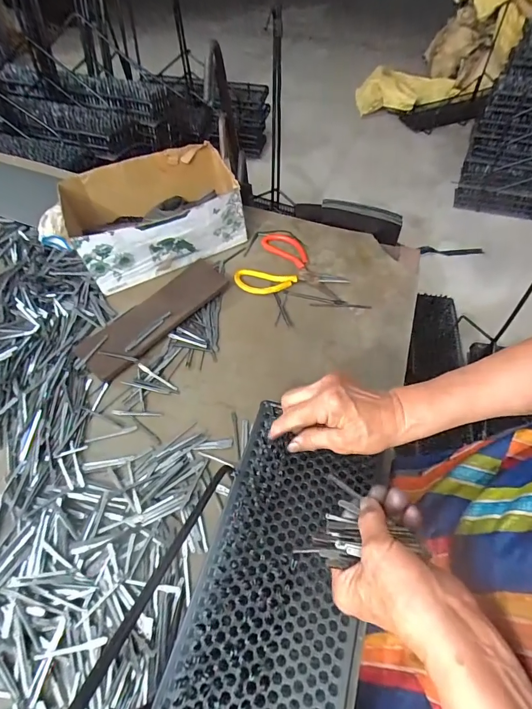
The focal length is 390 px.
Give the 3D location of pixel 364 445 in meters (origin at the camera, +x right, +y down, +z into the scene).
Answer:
(0.090, 0.083, 0.353)

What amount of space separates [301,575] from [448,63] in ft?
8.558

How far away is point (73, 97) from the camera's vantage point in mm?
1265

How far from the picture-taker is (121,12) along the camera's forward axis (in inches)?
55.82

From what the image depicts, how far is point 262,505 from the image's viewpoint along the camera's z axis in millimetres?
386

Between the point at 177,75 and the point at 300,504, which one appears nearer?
the point at 300,504

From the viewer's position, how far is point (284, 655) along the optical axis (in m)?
0.317

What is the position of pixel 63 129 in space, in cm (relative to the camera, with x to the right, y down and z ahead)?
(-57.8, -64.1, 110.0)

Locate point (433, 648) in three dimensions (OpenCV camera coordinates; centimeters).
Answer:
(10.2, 17.8, 23.4)

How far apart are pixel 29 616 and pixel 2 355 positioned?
36.6 centimetres

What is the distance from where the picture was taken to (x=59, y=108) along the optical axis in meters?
1.156

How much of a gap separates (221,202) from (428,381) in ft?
1.422

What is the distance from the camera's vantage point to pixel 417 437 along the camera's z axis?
1.177 ft

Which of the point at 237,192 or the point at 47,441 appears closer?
the point at 47,441

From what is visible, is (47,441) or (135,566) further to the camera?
(47,441)

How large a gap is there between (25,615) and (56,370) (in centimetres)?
30.8

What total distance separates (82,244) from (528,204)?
5.014 feet

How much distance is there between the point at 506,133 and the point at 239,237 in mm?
1171

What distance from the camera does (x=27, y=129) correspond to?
44.36 inches

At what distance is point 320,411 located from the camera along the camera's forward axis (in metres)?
0.351

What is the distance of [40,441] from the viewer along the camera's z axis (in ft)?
1.651

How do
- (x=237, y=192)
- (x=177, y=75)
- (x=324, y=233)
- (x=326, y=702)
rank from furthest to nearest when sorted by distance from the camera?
(x=177, y=75) > (x=324, y=233) > (x=237, y=192) > (x=326, y=702)

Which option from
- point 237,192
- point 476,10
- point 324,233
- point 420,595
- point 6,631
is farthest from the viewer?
point 476,10
